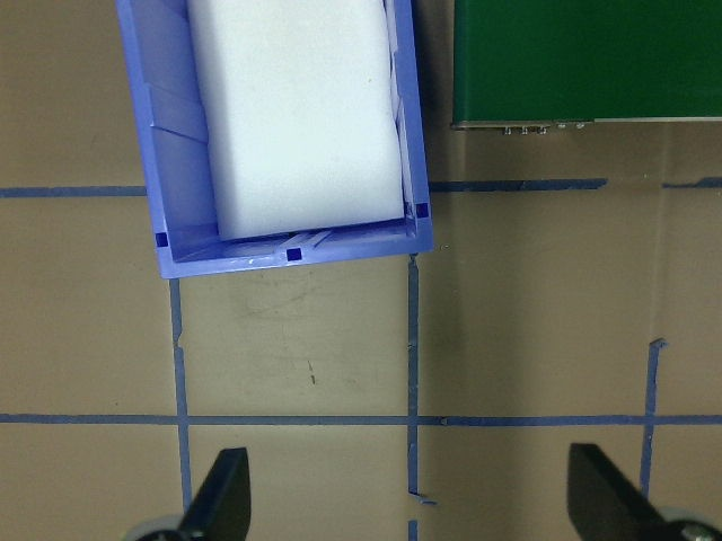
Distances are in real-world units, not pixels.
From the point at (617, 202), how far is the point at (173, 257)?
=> 15.7 inches.
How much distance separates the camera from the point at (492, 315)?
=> 20.3 inches.
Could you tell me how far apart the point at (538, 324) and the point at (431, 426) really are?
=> 5.9 inches.
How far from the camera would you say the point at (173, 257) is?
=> 14.8 inches.
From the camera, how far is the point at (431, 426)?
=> 21.1 inches.
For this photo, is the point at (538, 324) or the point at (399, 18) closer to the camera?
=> The point at (399, 18).
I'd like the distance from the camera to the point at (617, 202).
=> 19.4 inches.
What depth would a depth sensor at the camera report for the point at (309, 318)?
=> 20.7 inches.
